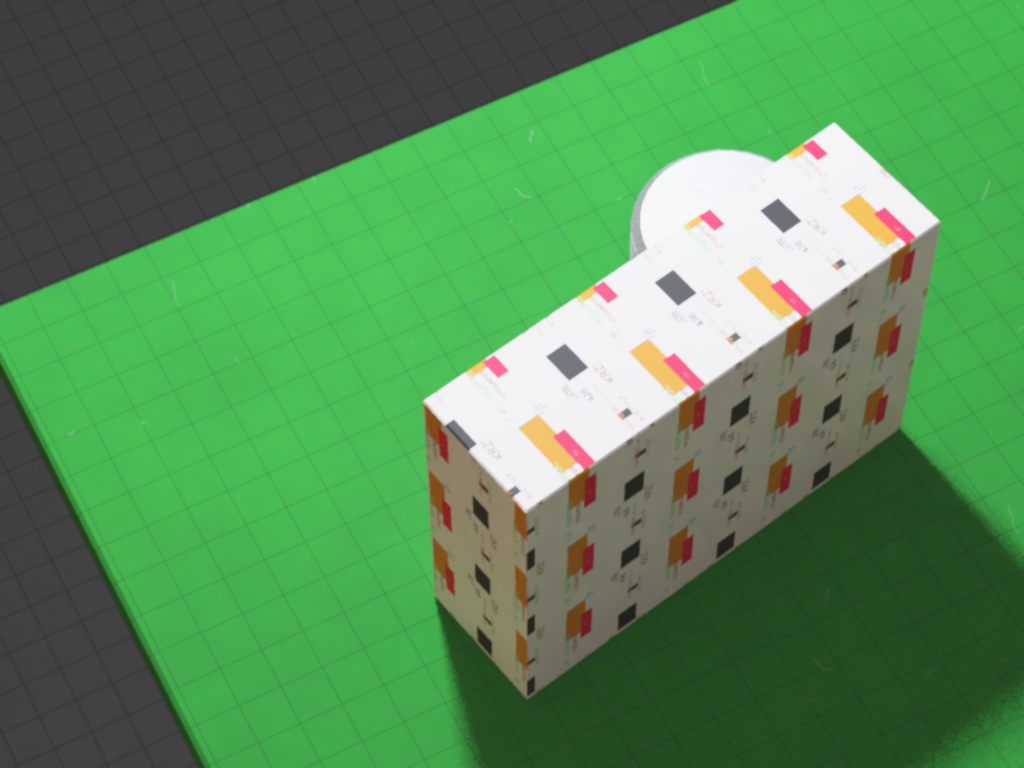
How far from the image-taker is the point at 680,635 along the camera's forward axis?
1290 millimetres

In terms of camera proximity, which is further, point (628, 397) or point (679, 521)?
point (679, 521)

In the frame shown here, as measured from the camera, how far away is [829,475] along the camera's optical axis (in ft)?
4.349

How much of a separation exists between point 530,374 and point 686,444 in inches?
2.79

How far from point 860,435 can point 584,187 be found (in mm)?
189

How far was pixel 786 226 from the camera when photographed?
1208 millimetres

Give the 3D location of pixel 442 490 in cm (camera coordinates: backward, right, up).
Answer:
(-120.9, -2.7, -4.2)

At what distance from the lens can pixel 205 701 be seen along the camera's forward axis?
1.275 metres

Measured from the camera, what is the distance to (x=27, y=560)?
2304 millimetres

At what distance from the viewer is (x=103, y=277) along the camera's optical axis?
1.388m

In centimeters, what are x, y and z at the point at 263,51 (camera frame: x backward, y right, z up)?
(-255.9, -20.8, 27.8)

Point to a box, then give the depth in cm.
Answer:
(675, 407), 116.5 cm

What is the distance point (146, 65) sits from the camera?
100.47 inches

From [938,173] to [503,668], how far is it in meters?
0.326

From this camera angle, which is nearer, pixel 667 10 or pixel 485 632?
pixel 485 632

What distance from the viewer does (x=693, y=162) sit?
137.7 centimetres

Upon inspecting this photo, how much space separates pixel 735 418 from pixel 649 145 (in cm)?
24.9

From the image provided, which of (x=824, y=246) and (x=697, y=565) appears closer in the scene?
(x=824, y=246)
